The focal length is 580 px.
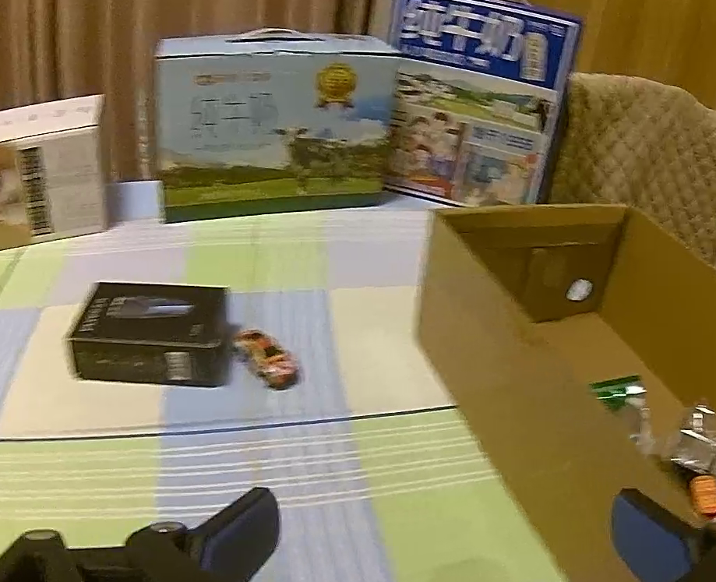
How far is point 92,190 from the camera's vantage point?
615 millimetres

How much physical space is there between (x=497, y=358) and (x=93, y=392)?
1.049 feet

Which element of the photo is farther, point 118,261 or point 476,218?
point 118,261

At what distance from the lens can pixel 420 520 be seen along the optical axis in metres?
0.362

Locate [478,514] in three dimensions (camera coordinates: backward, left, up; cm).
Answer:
(-36.8, -8.0, -15.1)

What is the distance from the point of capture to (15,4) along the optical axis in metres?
1.203

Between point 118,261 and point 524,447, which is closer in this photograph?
point 524,447

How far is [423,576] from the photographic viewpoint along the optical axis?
32.5 cm

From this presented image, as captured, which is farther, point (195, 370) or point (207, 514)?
point (195, 370)

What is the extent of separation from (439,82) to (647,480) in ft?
1.864

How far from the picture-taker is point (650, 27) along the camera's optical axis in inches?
30.03

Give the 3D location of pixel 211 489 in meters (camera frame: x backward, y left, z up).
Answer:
(-0.372, 0.103, -0.131)

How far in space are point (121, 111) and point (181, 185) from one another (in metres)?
1.000

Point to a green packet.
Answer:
(618, 395)

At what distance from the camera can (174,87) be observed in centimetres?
58.4

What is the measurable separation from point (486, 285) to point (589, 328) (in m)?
0.237

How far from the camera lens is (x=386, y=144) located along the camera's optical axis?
697mm

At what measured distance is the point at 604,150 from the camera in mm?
809
